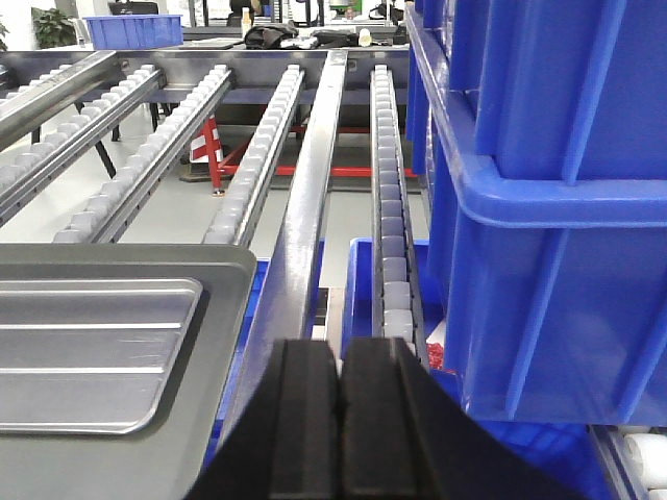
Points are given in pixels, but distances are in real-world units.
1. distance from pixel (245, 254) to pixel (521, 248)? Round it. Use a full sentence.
A string stretched from pixel (245, 254) to pixel (521, 248) would measure 26 cm.
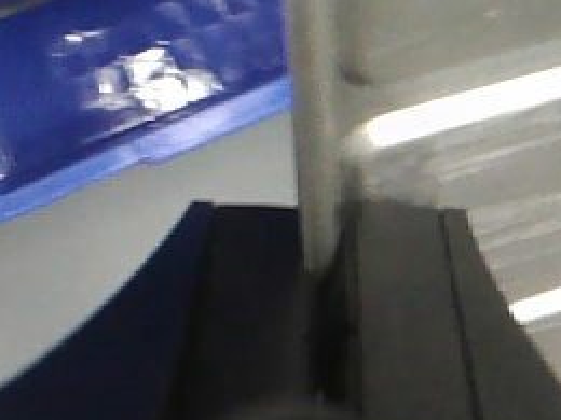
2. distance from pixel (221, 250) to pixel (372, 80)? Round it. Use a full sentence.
A string stretched from pixel (221, 250) to pixel (372, 80) would measure 3 cm.
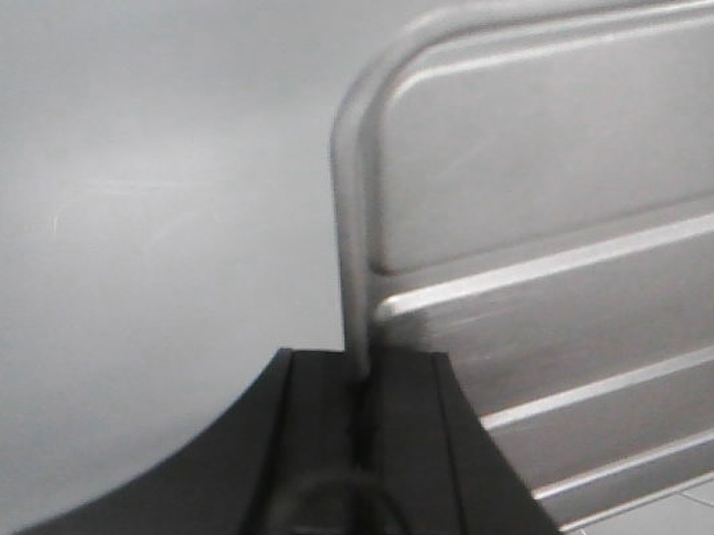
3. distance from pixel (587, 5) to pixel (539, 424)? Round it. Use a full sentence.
A string stretched from pixel (587, 5) to pixel (539, 424) would measure 9 cm.
